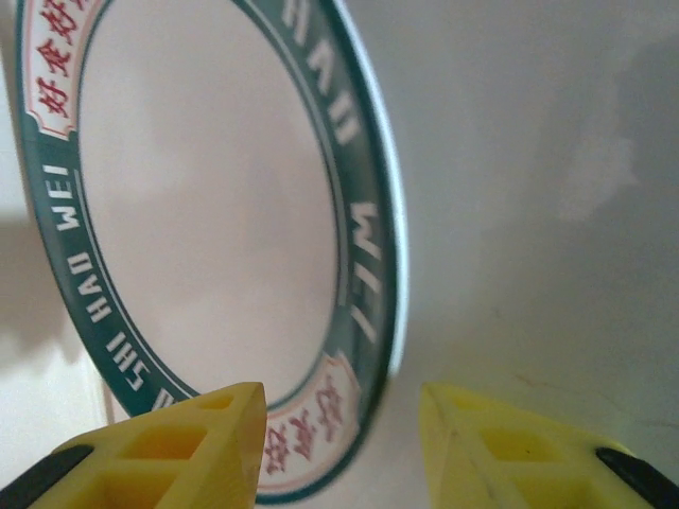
Lining up the fingers on the green-rimmed plate at pixel (202, 212) means moving them four centimetres left and three centimetres up.
The along-axis distance from the fingertips to the green-rimmed plate at pixel (202, 212) works out to four centimetres.
